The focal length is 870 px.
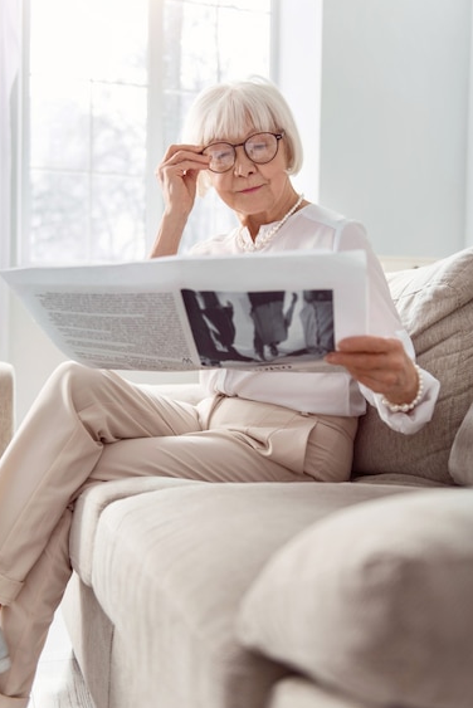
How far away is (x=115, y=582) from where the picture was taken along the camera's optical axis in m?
1.08

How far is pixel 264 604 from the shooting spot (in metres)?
0.65

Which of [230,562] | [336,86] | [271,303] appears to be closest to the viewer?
[230,562]

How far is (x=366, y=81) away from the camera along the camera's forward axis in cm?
382

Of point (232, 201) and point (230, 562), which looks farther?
point (232, 201)

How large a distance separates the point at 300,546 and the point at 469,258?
1082mm

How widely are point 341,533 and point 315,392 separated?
960 millimetres

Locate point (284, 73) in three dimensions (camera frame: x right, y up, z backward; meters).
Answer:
(0.23, 1.30, -4.05)

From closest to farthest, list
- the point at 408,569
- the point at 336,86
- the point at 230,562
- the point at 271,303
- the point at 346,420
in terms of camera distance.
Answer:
the point at 408,569 < the point at 230,562 < the point at 271,303 < the point at 346,420 < the point at 336,86

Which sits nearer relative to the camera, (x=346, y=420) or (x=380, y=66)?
(x=346, y=420)

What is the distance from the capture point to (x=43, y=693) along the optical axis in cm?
169

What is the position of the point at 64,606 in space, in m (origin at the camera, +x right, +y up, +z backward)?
(-0.36, -0.53, -1.82)

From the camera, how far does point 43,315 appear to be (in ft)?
4.40

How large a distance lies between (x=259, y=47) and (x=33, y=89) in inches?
42.8

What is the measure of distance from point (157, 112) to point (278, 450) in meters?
2.71

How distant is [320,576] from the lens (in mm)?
590

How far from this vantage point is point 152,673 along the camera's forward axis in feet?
3.00

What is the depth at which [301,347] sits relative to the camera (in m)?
1.08

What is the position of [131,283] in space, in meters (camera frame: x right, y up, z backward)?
(-0.14, 0.09, -1.15)

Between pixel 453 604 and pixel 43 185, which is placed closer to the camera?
pixel 453 604

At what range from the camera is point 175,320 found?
3.77 feet

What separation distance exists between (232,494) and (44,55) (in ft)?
10.1

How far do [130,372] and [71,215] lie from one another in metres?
0.77
